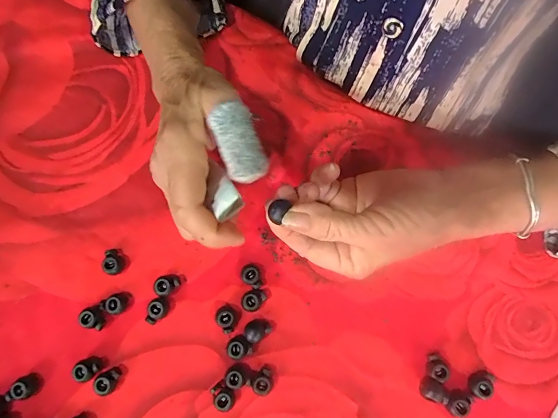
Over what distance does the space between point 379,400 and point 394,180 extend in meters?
0.159

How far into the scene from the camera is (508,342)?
25.6 cm

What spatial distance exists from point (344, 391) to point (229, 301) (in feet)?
0.348

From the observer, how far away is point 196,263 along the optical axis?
0.271 metres

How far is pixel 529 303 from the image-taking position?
259 mm

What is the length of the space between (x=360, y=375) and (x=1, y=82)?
1.249ft

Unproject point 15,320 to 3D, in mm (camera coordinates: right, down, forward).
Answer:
(-202, 85, 266)

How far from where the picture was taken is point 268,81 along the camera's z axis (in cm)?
29.5

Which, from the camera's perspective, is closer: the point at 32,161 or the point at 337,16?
the point at 337,16

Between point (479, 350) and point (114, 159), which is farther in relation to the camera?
point (114, 159)

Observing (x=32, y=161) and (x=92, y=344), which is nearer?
(x=92, y=344)

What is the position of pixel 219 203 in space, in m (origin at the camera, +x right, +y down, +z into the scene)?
(-0.034, -0.003, 0.200)

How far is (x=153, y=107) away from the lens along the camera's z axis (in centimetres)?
29.7

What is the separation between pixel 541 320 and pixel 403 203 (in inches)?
6.03

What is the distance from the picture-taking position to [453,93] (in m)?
0.244

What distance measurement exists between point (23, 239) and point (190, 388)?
0.175m

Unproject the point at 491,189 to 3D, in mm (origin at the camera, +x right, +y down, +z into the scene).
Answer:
(137, -12, 225)

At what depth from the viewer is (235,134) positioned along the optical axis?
0.185m

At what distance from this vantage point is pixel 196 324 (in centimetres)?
26.5

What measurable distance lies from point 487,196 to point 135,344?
26.7 cm

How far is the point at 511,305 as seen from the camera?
0.261 meters
